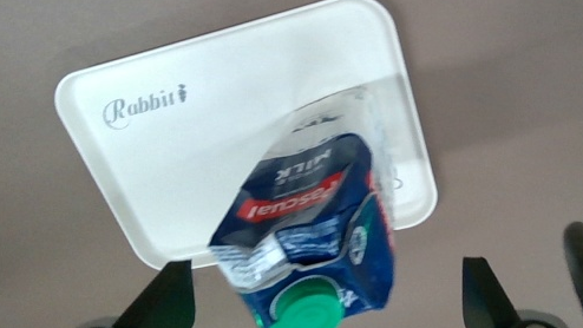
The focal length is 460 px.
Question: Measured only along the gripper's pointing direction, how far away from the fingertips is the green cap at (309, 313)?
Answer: Still 3.5 cm.

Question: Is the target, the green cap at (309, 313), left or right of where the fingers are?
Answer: Should be left.

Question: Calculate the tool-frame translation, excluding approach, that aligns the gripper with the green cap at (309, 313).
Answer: Move 1.0 cm to the left and 4.0 cm down.

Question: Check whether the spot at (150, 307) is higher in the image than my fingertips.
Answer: No.

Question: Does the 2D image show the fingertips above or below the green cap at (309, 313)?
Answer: In the 2D image, the fingertips are above the green cap at (309, 313).

